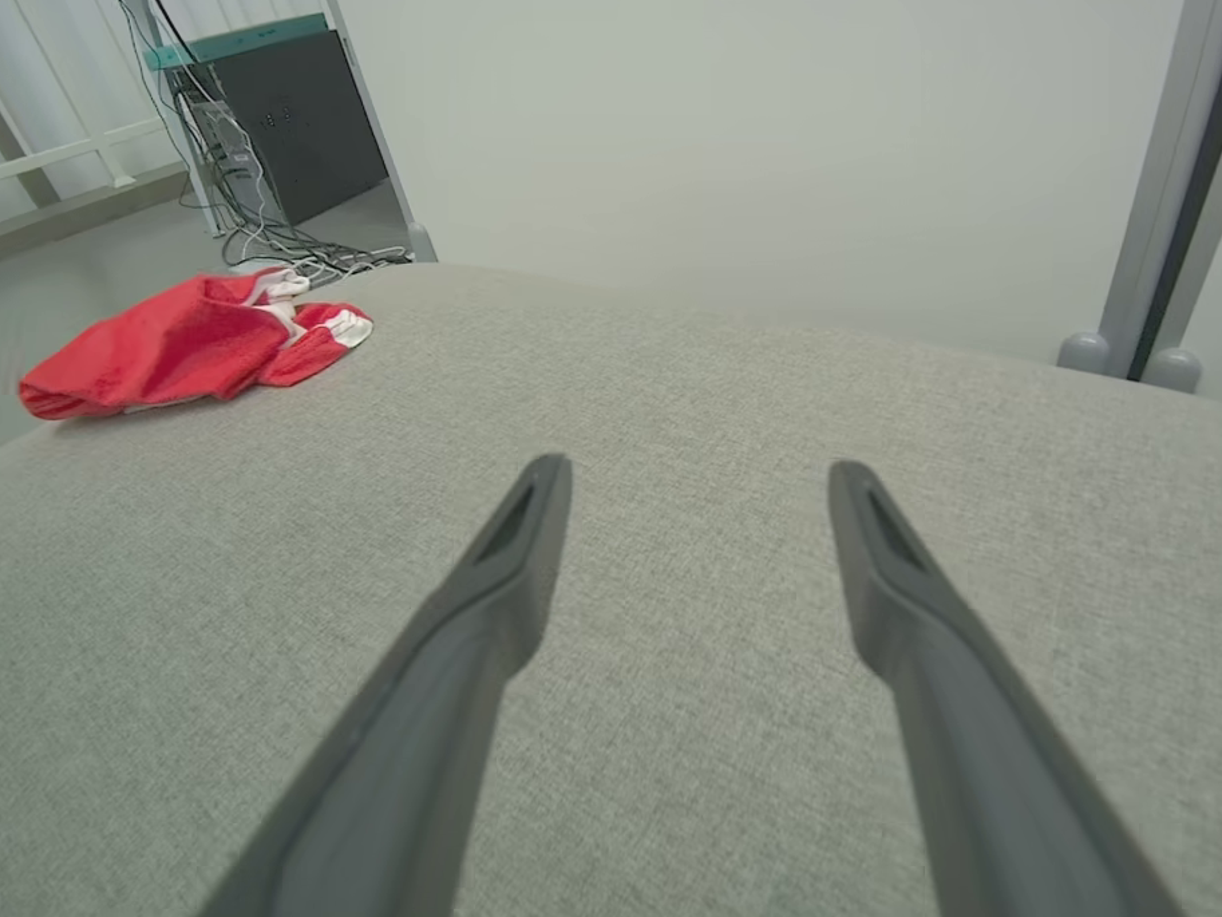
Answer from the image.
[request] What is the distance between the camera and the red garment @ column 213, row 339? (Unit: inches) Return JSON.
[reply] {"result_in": 15.1}
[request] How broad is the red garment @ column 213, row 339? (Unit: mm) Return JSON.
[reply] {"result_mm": 70}
